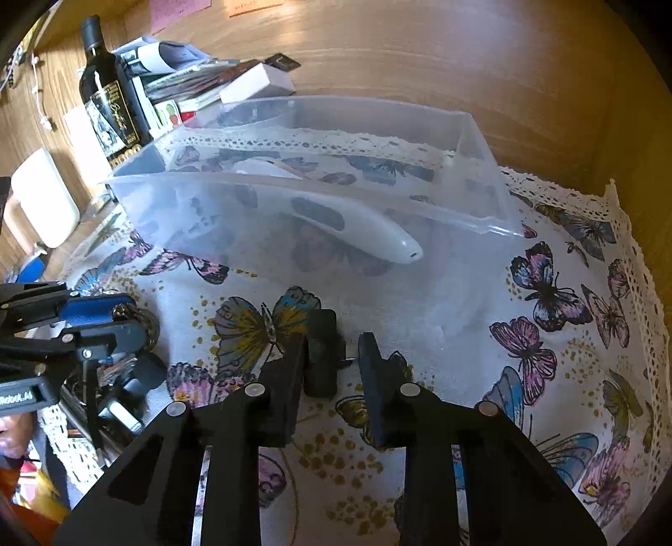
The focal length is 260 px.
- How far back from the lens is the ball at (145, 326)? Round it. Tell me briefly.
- Measured from the camera, the ball at (145, 326) is 13 centimeters away.
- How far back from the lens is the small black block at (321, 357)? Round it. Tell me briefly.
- Measured from the camera, the small black block at (321, 357) is 11 centimeters away.
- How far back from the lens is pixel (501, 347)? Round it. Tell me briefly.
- Measured from the camera, pixel (501, 347) is 12 centimeters away.
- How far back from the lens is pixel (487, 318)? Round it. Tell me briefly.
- Measured from the camera, pixel (487, 318) is 13 centimeters away.
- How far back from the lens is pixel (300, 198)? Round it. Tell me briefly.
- Measured from the camera, pixel (300, 198) is 10 centimeters away.
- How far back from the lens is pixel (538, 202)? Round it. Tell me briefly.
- Measured from the camera, pixel (538, 202) is 20 centimeters away.
